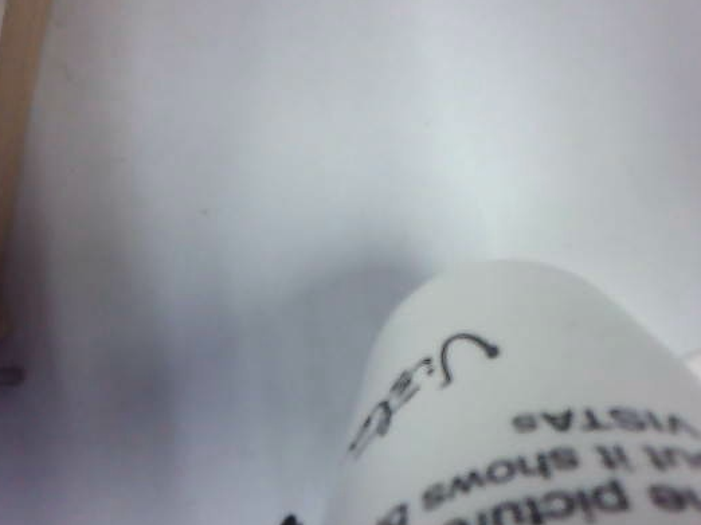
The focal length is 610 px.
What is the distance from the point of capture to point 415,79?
0.730 ft

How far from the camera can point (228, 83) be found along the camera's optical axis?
0.718 feet

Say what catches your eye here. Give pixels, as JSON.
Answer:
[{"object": "mug", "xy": [541, 445]}]

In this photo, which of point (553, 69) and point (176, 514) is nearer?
point (176, 514)

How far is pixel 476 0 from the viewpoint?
0.745 feet

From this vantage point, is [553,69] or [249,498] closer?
[249,498]

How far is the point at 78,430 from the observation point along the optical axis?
0.203 meters

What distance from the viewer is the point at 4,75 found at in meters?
0.195

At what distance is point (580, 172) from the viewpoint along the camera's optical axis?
22.2cm

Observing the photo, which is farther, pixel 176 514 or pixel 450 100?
pixel 450 100

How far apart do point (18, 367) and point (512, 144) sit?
185mm

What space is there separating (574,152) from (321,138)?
0.092m

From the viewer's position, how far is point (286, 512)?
8.01 inches

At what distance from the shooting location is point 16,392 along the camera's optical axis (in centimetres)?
20.4

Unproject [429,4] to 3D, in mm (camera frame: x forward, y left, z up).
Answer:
(226, -29, 94)

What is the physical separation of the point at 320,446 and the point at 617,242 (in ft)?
0.424

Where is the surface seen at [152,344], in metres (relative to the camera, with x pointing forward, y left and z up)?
(0.207, 0.066, -0.028)

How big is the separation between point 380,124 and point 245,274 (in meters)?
0.072
